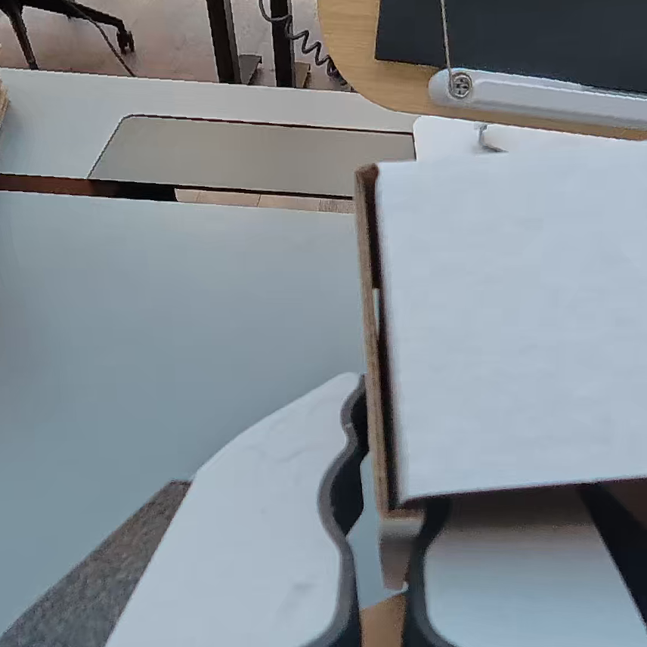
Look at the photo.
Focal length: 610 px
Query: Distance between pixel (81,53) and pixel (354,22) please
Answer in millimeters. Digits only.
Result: 2366
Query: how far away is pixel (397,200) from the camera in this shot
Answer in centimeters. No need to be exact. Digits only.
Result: 9
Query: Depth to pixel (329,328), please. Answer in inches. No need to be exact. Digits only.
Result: 14
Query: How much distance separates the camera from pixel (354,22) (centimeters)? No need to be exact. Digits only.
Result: 34
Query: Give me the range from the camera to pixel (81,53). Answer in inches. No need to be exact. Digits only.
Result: 95
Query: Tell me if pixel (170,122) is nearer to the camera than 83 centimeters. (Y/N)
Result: Y.
